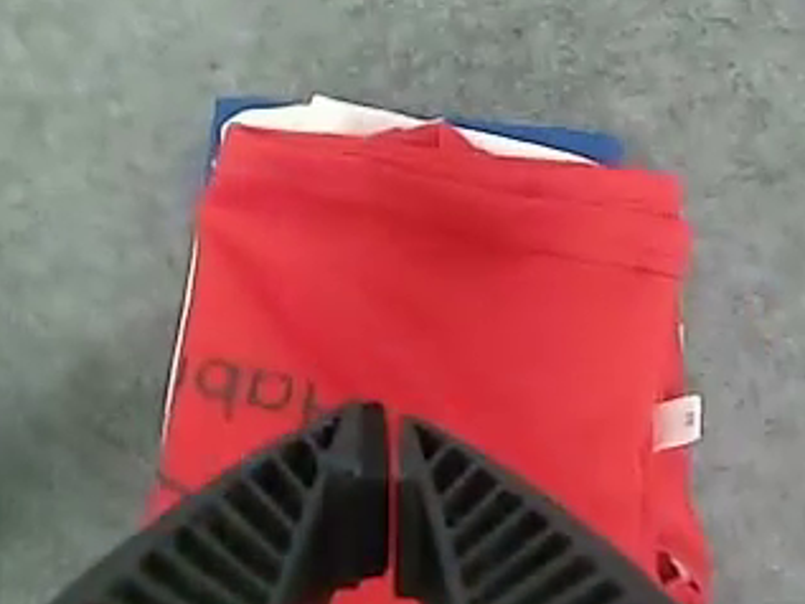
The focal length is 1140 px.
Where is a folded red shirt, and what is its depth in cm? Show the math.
Pixel: (445, 303)
Opposite edges: (190, 299), (679, 388)
Apparent size = √((679 − 190)² + (388 − 299)²) = 497 px
Physical size ≈ 14.9 cm
Depth = focal length × physical size / apparent size = 1140 × 14.9 / 497 = 34.2 cm
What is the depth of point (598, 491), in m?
0.326
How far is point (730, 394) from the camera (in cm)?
41.0
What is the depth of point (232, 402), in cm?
33.1
